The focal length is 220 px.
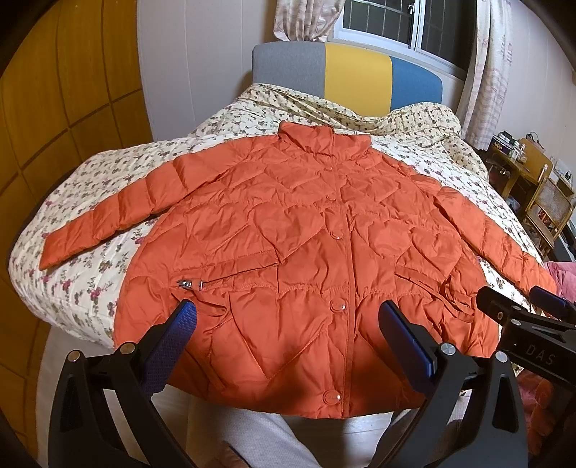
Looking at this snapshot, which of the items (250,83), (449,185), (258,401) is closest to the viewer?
(258,401)

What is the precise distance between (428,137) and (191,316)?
4.438ft

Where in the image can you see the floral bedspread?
(90,280)

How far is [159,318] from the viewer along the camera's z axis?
204mm

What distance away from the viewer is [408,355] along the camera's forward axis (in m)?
0.072

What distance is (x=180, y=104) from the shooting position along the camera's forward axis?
127.4cm

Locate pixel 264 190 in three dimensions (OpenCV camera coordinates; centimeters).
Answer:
(-3.6, -7.9, 33.8)

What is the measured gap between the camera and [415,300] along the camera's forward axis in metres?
0.215

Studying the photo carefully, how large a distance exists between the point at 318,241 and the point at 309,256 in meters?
0.026

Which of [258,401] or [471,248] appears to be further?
[471,248]

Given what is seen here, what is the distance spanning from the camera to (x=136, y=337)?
18.1 centimetres

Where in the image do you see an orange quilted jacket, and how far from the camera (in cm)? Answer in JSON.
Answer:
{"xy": [306, 252], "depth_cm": 26.1}

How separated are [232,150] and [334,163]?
0.711 feet

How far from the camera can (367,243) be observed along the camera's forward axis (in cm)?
27.2

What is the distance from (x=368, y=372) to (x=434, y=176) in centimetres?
54.7

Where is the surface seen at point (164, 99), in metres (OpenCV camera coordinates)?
(-0.925, -1.064, 1.222)

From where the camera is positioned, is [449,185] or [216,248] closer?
[216,248]

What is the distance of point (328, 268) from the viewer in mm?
246

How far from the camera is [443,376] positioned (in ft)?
0.159
